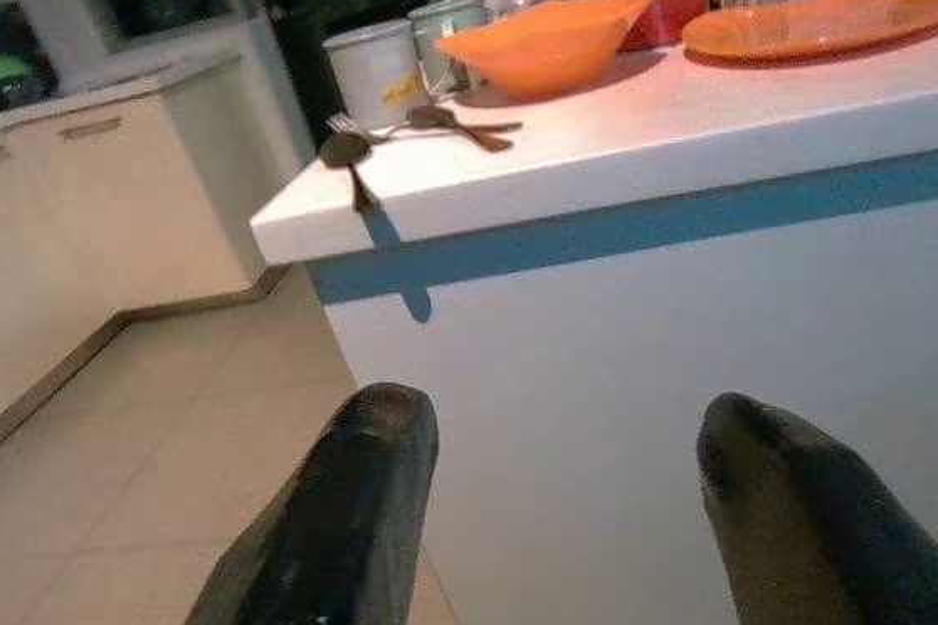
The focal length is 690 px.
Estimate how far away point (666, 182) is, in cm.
41.1
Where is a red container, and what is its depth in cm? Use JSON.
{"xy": [679, 5], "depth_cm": 63.9}
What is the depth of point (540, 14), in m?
0.657
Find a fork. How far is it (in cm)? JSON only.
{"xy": [372, 135], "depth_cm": 57.6}
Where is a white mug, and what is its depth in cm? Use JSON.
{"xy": [372, 69], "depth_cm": 59.2}
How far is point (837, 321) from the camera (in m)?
0.472
